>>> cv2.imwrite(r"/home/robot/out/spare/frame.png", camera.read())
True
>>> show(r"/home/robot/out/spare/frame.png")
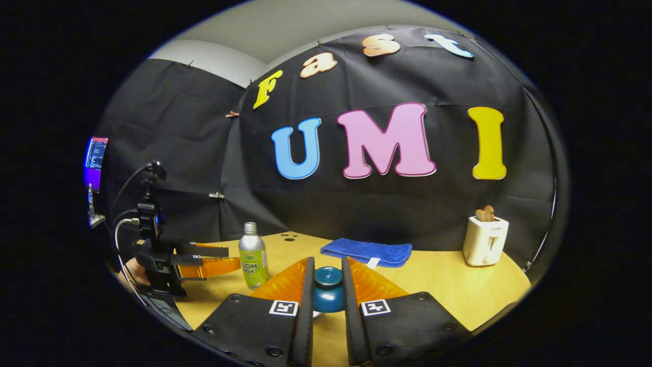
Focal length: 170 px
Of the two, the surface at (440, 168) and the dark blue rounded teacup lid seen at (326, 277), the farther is the surface at (440, 168).
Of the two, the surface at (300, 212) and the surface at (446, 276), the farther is the surface at (300, 212).
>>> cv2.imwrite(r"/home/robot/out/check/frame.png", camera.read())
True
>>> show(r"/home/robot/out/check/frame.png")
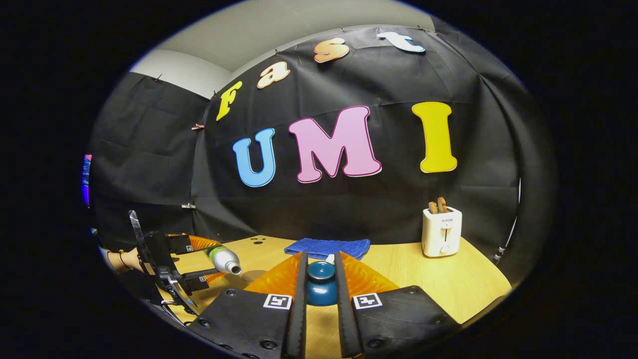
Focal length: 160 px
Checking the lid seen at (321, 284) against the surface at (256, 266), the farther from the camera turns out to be the surface at (256, 266).
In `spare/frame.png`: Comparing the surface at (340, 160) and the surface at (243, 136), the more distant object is the surface at (243, 136).
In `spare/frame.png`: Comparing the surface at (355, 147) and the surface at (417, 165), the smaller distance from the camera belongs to the surface at (417, 165).
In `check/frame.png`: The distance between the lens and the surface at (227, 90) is 42 inches.
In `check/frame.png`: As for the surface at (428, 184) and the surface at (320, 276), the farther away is the surface at (428, 184).
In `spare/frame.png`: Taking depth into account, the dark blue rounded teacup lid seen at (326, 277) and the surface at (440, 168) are 22 inches apart.
